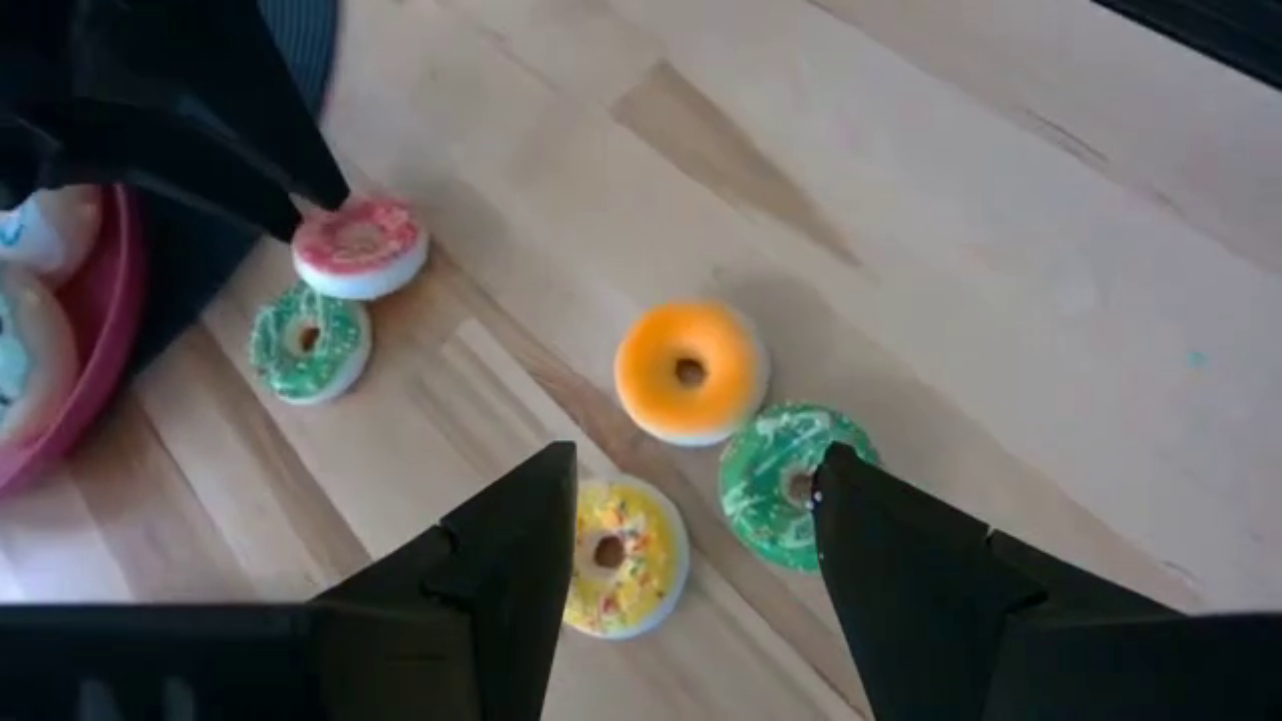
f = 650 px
Which side edge of the image does the tiny pink donut at (357, 243) manage to be nearer to than the green-iced donut at (772, 457), right or left?
(a) right
(b) left
(b) left
Sliding the camera sideways to centre the tiny pink donut at (357, 243), which way should it move, left or right?
(a) left
(b) right
(a) left
Sweeping your gaze up the frame from its lower edge, which would you notice first, the orange donut at (692, 361) or the yellow donut at (629, 571)?
(a) the yellow donut
(b) the orange donut
(a) the yellow donut
